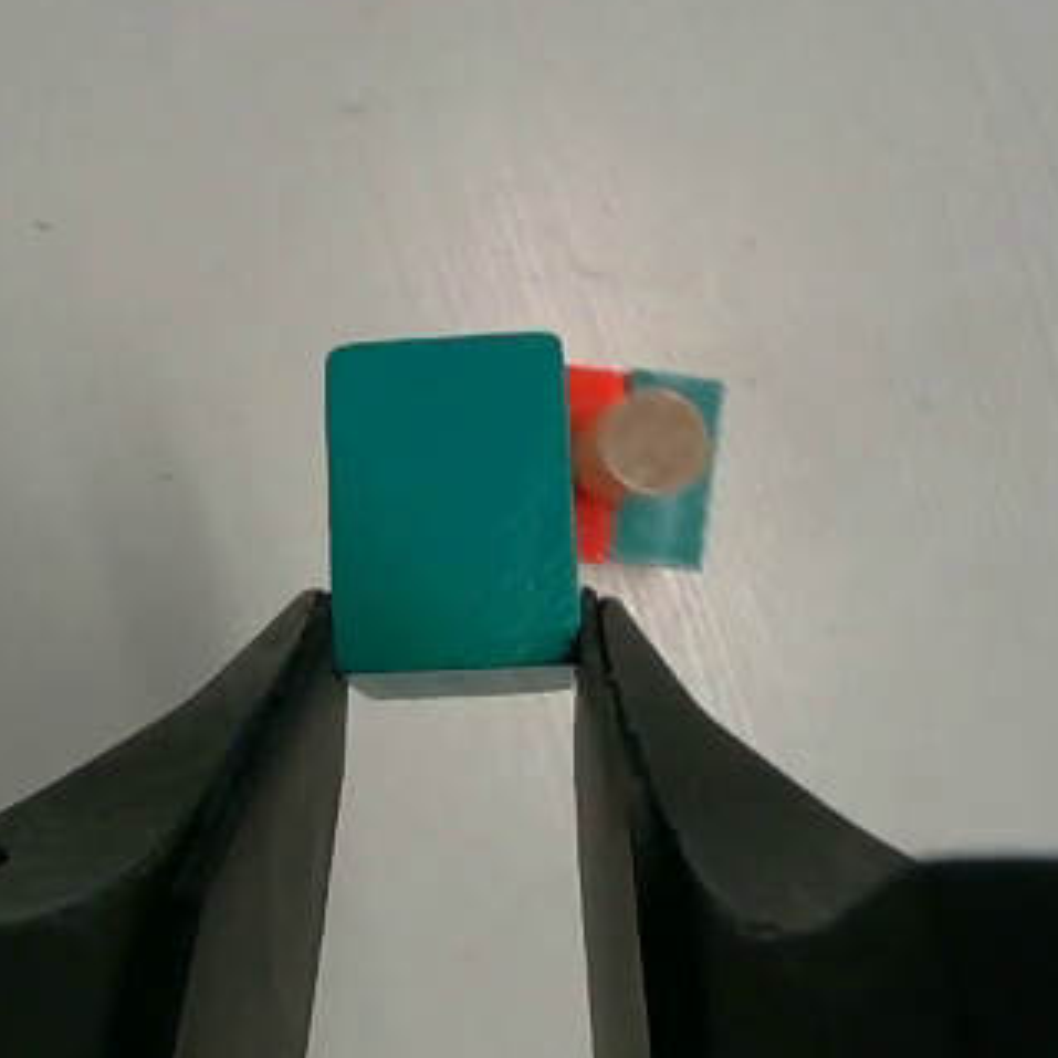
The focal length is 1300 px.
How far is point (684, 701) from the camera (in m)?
0.11
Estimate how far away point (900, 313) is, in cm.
38.4
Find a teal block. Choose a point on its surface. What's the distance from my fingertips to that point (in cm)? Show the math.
Where the fingertips would meet: pixel (462, 623), depth: about 14.9 cm
Teal block: pixel (446, 432), depth: about 13.6 cm
Ahead = object depth - fingertip depth = 13.6 - 14.9 = -1.3 cm
Right of the fingertips: about -0.1 cm
Down from the fingertips: about -2.1 cm
Total distance = sqrt(ahead^2 + right^2 + down^2) = sqrt((-1.3)^2 + (-0.1)^2 + (-2.1)^2) = 2.5 cm
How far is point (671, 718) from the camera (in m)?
0.11
